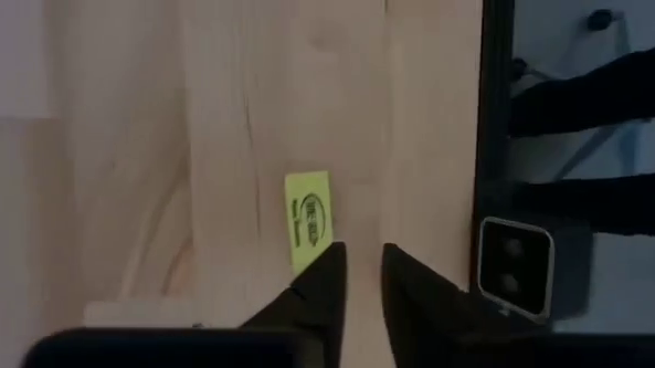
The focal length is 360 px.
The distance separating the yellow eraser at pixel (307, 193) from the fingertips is 3in.
